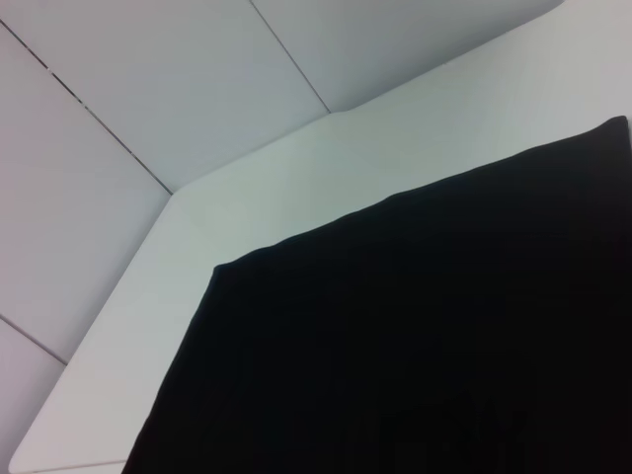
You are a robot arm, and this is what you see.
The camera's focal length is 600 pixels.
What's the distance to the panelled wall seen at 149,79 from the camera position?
40.0 in
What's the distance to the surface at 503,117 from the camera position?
26.5 in
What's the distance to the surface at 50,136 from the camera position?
40.0 in
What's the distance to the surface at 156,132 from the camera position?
42.9 in
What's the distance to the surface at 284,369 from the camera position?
22.5 in
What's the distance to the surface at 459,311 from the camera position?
19.3 in
